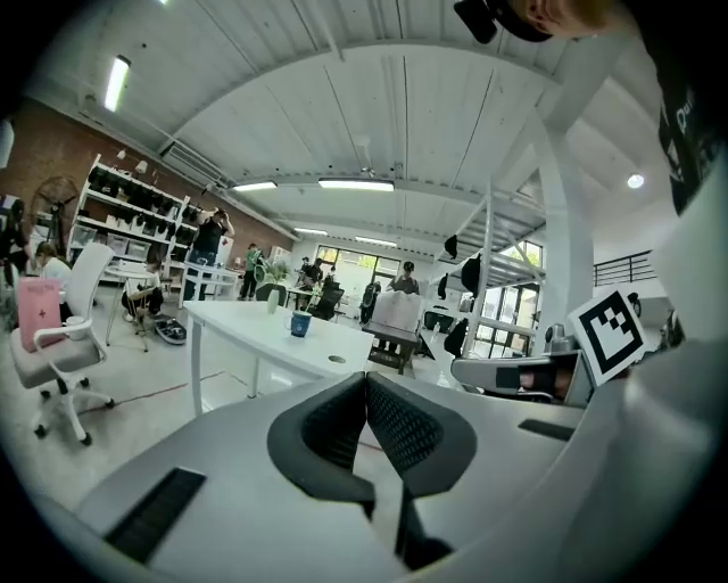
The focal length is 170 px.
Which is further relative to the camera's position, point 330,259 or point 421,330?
point 330,259

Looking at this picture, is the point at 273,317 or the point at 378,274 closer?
the point at 273,317

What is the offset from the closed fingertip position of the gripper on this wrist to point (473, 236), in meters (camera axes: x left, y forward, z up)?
(-1.358, 1.791, 0.742)

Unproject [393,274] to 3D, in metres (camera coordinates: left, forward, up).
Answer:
(-0.902, 5.481, 0.516)

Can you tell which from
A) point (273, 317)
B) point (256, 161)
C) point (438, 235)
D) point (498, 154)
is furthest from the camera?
point (438, 235)

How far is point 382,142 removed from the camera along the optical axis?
211.6cm

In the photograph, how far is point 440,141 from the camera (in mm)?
1817

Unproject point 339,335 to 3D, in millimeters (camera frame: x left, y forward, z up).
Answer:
(145, 957, -253)

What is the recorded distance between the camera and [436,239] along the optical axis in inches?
195.22

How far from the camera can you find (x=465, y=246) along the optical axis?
225.4cm

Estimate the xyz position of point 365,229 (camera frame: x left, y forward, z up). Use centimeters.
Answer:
(-2.2, 528.4, 195.8)

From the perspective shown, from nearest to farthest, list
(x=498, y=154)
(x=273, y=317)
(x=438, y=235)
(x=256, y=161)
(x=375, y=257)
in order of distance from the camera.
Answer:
(x=273, y=317), (x=498, y=154), (x=256, y=161), (x=438, y=235), (x=375, y=257)

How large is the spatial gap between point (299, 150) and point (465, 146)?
2.760m

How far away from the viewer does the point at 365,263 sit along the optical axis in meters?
5.599

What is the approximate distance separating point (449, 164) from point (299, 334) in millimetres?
3089

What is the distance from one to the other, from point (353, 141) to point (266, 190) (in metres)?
3.368

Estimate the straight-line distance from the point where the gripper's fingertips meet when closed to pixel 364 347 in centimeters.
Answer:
76.8

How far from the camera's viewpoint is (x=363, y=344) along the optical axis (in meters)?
0.894

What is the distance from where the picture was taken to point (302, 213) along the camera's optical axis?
553.9cm

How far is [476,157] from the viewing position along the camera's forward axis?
1852 millimetres

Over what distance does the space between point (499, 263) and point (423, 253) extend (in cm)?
432.7

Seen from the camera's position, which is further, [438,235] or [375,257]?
[375,257]

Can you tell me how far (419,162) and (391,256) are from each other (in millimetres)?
3329

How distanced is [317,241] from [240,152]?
374.1 cm

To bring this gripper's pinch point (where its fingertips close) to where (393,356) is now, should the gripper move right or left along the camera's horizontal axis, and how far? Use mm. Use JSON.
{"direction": "right", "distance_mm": 394}

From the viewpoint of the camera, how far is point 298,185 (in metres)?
3.295

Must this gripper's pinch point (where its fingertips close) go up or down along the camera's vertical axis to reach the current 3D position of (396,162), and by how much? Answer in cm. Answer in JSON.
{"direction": "up", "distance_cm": 222.1}
